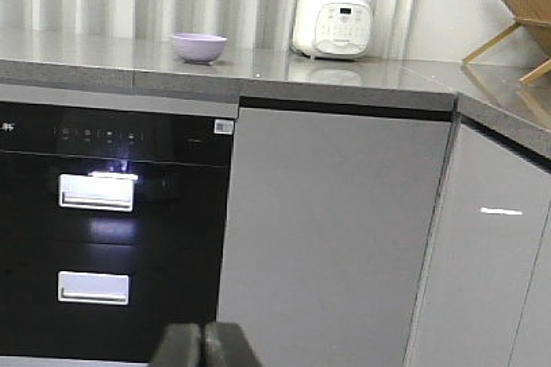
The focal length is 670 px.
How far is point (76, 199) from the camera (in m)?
1.506
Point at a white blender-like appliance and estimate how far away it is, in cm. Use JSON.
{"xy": [332, 27], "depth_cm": 178.3}
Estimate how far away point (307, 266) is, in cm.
157.0
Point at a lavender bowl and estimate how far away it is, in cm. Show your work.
Pixel: (195, 47)
Edge pixels: (172, 47), (222, 49)
Apparent size = √((222 - 172)² + (49 - 47)²) = 50 px
True size ≈ 11.4 cm
Depth = focal length × true size / apparent size = 670 × 11.4 / 50 = 152.8 cm
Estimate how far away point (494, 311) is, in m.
1.206
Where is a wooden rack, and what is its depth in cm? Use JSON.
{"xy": [539, 0], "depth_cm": 165.7}
